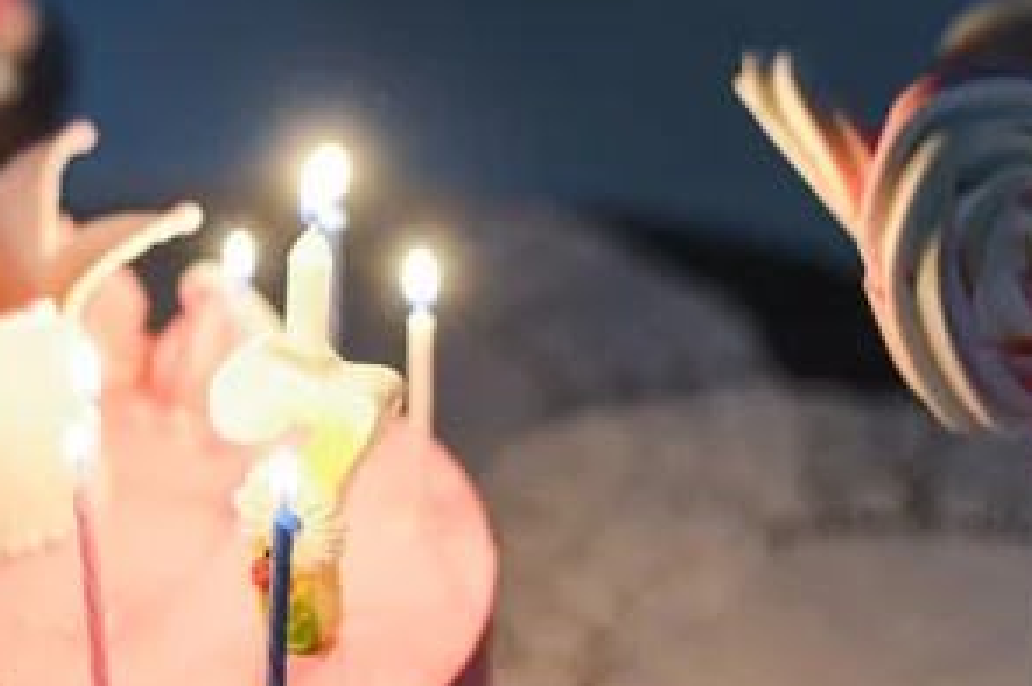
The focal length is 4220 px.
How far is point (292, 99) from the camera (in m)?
1.267
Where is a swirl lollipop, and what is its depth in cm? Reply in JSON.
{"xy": [1005, 246], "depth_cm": 73.4}
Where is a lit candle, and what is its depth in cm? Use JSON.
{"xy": [92, 568], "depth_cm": 75.1}
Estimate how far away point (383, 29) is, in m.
1.283
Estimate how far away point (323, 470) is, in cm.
77.4
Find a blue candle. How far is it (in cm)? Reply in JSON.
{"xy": [281, 540], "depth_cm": 73.7}
